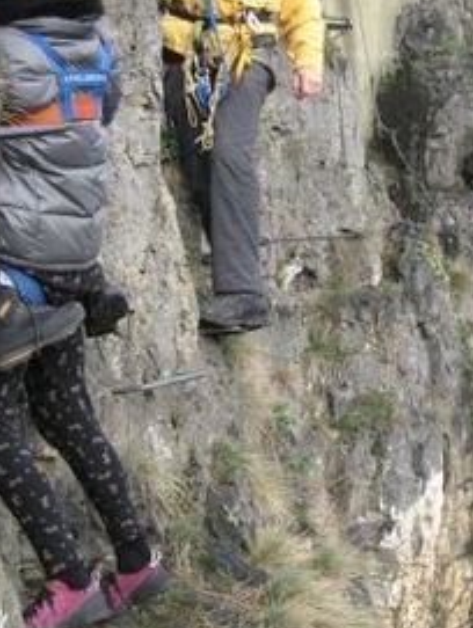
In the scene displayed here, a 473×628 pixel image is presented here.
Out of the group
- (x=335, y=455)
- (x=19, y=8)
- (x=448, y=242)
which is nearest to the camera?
(x=19, y=8)

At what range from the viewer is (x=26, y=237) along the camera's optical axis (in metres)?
3.96

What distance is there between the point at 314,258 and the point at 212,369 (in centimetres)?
241

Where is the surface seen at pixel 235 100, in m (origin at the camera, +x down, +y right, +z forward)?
(-0.99, 0.00, 5.84)

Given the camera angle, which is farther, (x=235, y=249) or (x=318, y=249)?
(x=318, y=249)

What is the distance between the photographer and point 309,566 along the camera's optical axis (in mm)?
5470

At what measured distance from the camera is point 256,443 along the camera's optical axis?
643 cm

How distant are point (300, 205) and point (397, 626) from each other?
2861 mm

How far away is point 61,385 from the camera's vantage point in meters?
4.24

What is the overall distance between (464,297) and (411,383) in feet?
5.48

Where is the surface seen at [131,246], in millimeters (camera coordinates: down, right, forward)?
(-296, -464, 5533)

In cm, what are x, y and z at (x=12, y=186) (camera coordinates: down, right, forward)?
(-40, -70, 396)

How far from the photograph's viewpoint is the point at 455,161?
10.2 metres

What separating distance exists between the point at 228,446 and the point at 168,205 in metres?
1.16

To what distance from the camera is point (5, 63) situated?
4043 millimetres

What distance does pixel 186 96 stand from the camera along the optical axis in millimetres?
5918

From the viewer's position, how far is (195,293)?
20.4ft

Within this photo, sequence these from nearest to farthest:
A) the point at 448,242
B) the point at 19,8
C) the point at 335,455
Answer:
1. the point at 19,8
2. the point at 335,455
3. the point at 448,242

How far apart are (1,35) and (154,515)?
2034 millimetres

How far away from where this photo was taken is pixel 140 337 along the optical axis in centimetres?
549

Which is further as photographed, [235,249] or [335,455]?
[335,455]

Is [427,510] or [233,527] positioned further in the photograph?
[427,510]

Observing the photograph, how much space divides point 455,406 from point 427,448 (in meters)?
0.70
